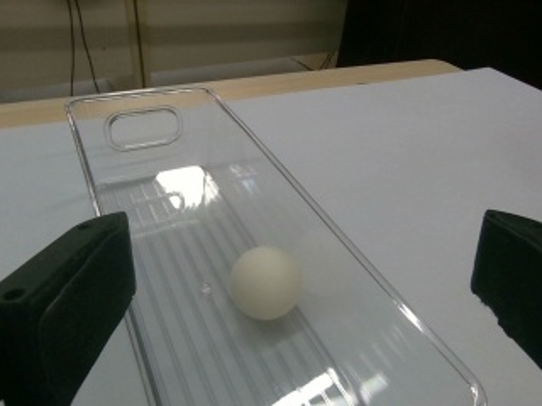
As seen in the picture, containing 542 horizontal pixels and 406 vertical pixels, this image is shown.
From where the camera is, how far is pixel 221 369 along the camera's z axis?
191 millimetres

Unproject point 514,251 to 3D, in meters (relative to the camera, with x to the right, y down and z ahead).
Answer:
(0.052, 0.010, 0.078)

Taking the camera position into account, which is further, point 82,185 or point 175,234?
point 82,185

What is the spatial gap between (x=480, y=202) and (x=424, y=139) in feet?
0.342

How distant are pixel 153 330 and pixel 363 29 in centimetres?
145.3

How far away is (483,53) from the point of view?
3.533 ft

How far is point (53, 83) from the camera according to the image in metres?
1.318

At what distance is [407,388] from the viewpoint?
19.6 cm

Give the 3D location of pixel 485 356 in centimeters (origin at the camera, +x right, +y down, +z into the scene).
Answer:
(12.6, 9.0, 21.7)

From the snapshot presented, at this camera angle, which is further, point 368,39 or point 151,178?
point 368,39

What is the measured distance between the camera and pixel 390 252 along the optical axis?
271mm

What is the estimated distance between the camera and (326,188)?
32.0 centimetres

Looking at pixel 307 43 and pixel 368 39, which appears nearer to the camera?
pixel 368 39

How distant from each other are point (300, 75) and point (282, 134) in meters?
0.219

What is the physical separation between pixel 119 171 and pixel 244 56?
1486 mm

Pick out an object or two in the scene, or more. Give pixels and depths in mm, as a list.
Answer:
- ball (266, 281): 192 mm
- bin (154, 92): 262 mm

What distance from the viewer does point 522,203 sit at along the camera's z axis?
13.31 inches

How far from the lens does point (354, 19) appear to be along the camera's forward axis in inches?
53.84
